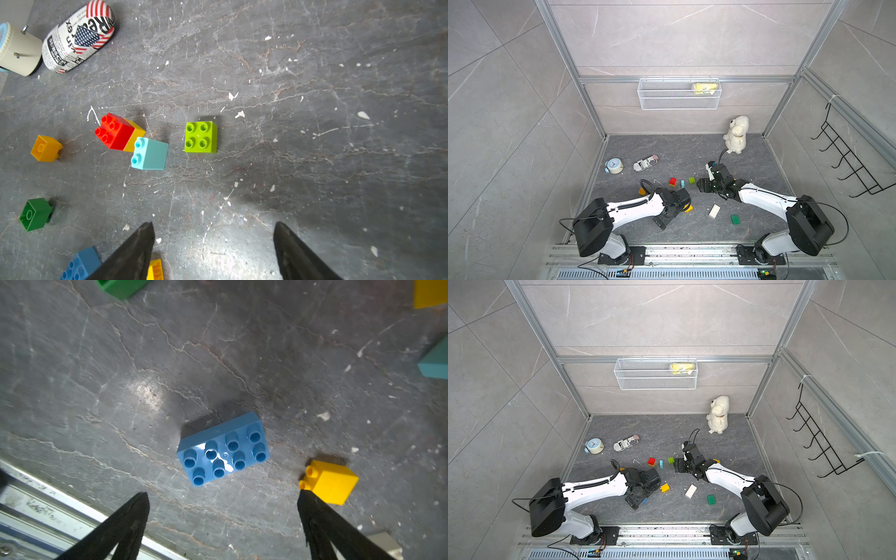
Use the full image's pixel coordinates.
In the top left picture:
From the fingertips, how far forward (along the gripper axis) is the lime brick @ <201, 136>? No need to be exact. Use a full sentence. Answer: Moving straight along its axis, the tool tip reaches the level of the lime brick @ <201, 136> after 9 centimetres.
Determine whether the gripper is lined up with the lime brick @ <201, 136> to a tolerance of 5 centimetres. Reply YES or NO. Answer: YES
